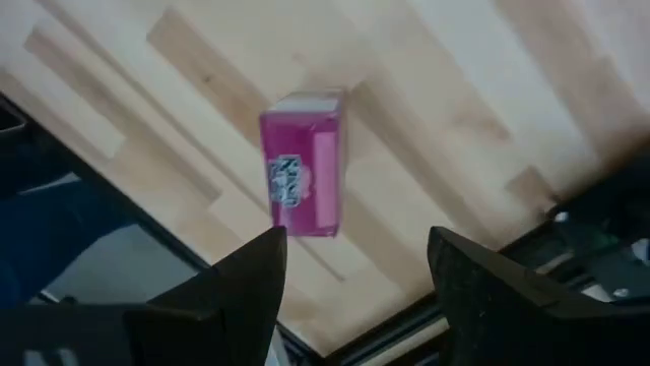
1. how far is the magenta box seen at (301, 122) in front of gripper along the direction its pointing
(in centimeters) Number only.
7.8
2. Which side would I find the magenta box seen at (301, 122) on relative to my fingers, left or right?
left
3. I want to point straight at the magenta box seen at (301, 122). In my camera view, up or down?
up
